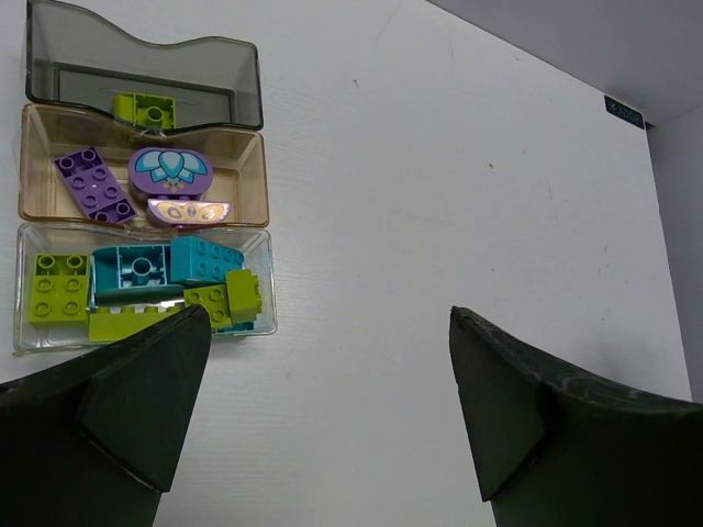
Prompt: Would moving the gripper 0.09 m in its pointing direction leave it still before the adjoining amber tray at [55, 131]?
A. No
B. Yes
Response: B

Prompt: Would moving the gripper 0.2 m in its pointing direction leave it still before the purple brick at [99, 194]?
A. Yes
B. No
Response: B

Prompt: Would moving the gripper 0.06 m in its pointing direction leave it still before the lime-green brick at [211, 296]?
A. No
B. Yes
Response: B

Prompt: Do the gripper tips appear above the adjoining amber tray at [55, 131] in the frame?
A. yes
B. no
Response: B

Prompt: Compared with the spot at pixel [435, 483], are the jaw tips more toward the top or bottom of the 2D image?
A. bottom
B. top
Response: B

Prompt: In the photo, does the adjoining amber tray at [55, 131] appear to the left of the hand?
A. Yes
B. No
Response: A

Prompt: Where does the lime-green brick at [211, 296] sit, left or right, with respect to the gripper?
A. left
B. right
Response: A

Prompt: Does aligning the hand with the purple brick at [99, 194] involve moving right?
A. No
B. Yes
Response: A

